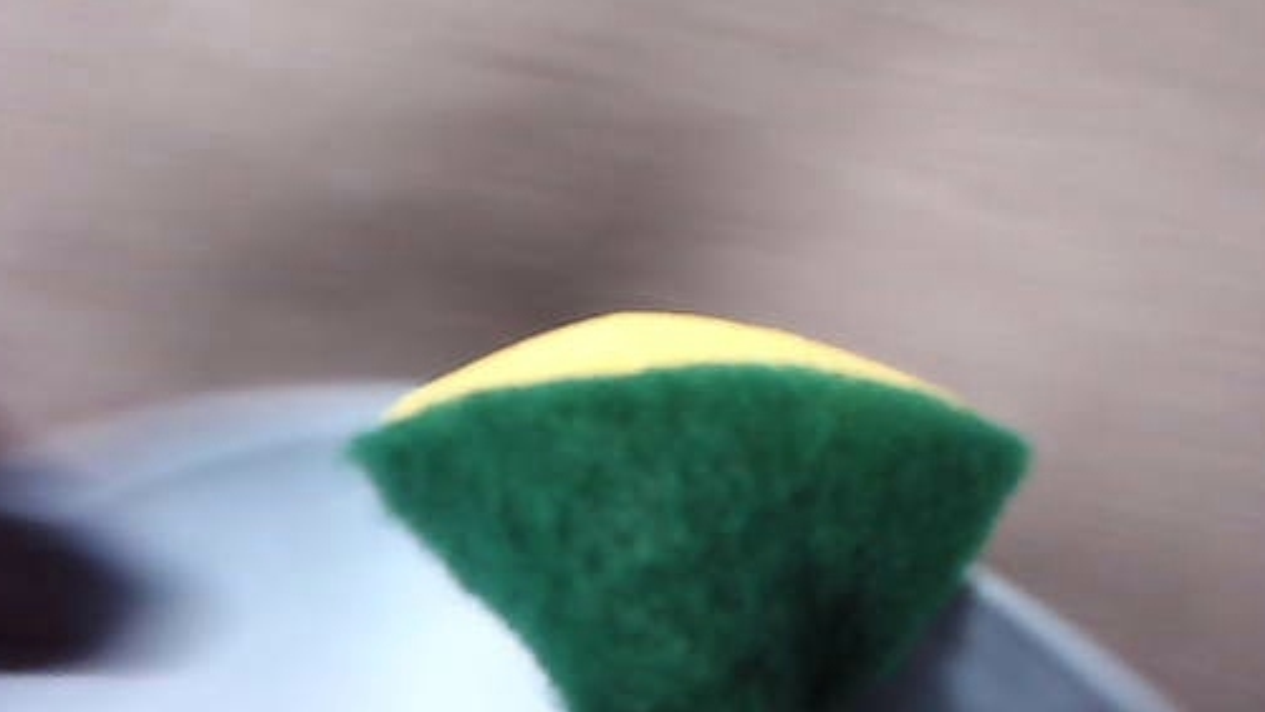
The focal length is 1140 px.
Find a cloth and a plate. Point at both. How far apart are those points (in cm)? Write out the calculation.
Cloth: pixel (695, 551), depth ≈ 9.0 cm
Plate: pixel (215, 650), depth ≈ 21.0 cm
Gap in the image plane ≈ 9.4 cm
Depth gap = 21.0 - 9.0 = 12.0 cm
Total distance = sqrt(gap in the image plane^2 + depth gap^2) = sqrt(9.4^2 + 12.0^2) = 15.2 cm
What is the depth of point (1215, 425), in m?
0.260
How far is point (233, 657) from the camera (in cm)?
21.0
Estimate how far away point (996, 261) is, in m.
0.283
